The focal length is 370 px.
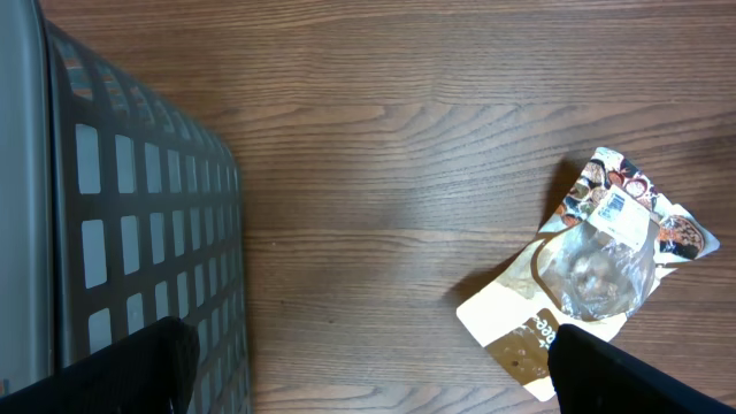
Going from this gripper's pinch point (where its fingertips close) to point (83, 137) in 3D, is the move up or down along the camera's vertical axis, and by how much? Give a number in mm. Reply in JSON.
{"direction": "up", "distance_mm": 59}

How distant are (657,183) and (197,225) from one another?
411 millimetres

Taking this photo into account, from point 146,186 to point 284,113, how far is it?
0.702ft

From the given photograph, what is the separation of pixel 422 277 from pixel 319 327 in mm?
118

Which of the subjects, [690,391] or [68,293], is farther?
[68,293]

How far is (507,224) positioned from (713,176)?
0.203 metres

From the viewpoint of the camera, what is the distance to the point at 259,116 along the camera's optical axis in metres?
0.376

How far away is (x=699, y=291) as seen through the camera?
364 mm

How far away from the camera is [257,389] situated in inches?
15.35

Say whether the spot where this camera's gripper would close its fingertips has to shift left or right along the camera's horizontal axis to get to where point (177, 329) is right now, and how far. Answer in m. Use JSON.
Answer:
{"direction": "left", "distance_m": 0.046}

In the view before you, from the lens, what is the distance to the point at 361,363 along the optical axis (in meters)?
0.384

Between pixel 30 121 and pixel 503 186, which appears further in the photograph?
pixel 503 186

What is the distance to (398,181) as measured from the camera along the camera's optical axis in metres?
0.373

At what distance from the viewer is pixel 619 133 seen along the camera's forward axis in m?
0.361

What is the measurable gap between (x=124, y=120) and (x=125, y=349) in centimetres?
12.8

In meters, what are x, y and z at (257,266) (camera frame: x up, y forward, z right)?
(-0.060, 0.383, -0.115)

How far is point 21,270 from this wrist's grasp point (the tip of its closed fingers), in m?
0.102

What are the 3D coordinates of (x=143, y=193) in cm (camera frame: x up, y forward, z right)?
(0.7, 17.5, -10.7)

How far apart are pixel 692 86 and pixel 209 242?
455 millimetres

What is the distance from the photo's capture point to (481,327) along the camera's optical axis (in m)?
0.328

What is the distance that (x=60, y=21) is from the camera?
1.248ft

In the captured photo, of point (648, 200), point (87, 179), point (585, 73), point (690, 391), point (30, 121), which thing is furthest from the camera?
point (585, 73)

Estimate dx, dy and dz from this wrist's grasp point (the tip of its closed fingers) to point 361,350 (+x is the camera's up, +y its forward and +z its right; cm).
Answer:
(-11.2, 28.8, -0.7)

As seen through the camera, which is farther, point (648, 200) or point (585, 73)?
point (585, 73)

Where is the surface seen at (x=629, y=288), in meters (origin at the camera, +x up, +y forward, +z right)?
(-0.064, 0.294, 0.207)

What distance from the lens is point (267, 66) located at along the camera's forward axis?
374mm

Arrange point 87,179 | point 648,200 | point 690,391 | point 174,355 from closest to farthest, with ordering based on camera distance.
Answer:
point 690,391 < point 174,355 < point 87,179 < point 648,200
